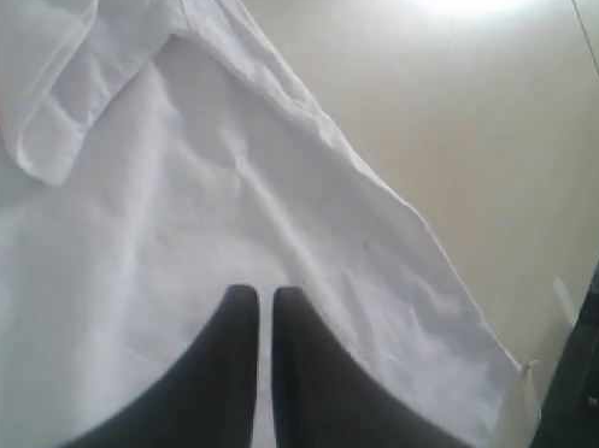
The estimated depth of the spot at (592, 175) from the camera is 68.1 centimetres.
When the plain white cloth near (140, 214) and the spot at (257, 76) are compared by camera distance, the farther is the spot at (257, 76).
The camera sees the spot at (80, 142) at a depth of 25.6 centimetres.
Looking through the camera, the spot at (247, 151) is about 32.8 centimetres away.
